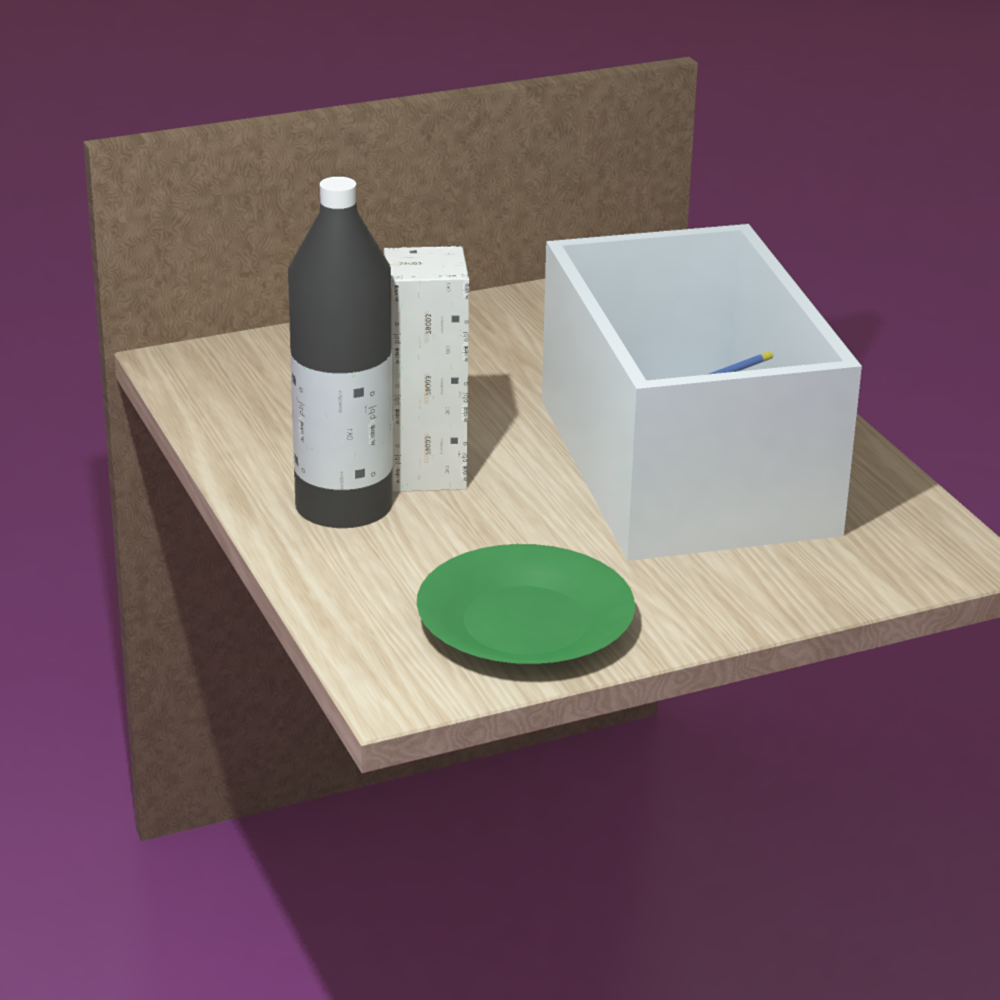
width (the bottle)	9 centimetres.
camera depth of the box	212 centimetres.
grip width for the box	7 centimetres.
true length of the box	22 centimetres.
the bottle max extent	32 centimetres.
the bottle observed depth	204 centimetres.
